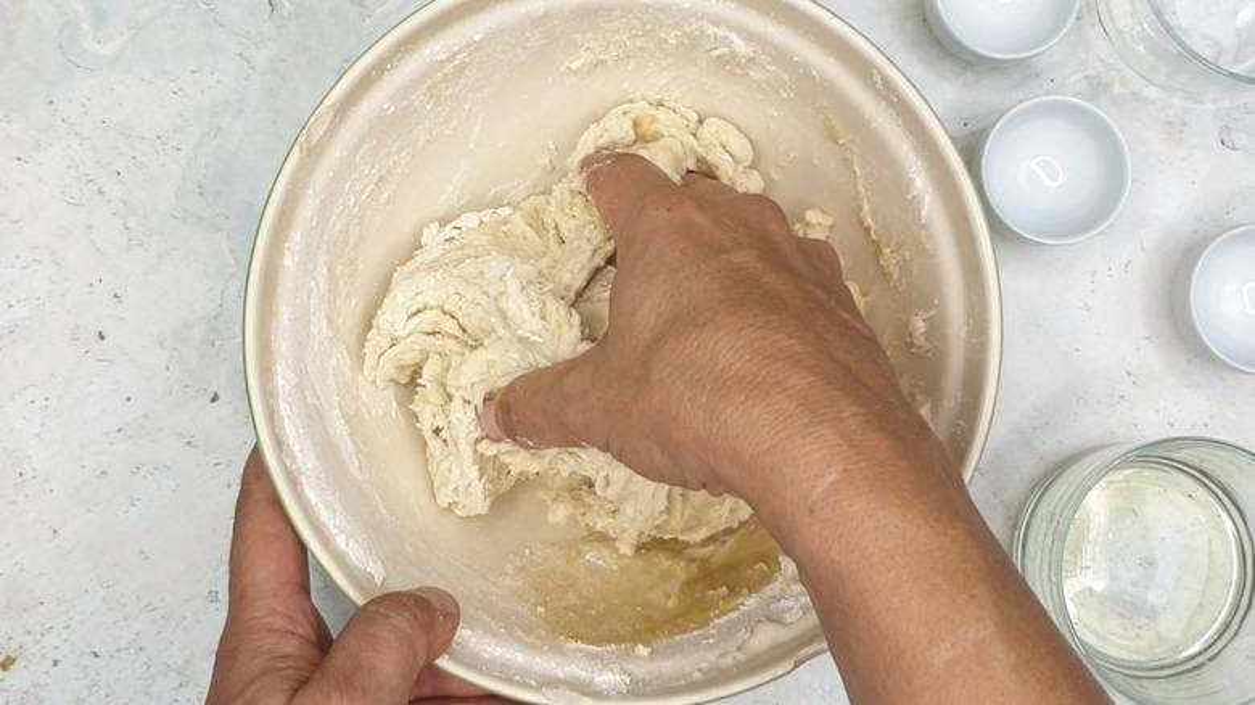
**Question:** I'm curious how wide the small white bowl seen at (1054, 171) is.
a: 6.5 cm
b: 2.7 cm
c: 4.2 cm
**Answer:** a

